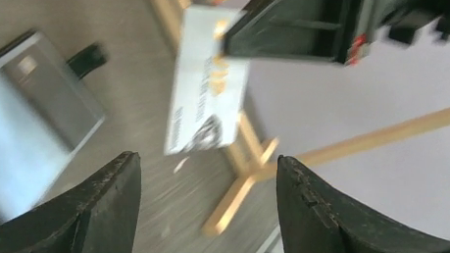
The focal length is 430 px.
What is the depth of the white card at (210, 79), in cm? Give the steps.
True size ≈ 8.5 cm
Edges: (201, 149), (220, 7)
Size in pixels = √((220 − 201)² + (149 − 7)²) = 143 px
Distance from the camera = focal length × true size ÷ size in pixels = 430 × 8.5 ÷ 143 = 25.6 cm
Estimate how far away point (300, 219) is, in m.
0.105
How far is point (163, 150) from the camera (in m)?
0.476
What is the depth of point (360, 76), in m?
0.702
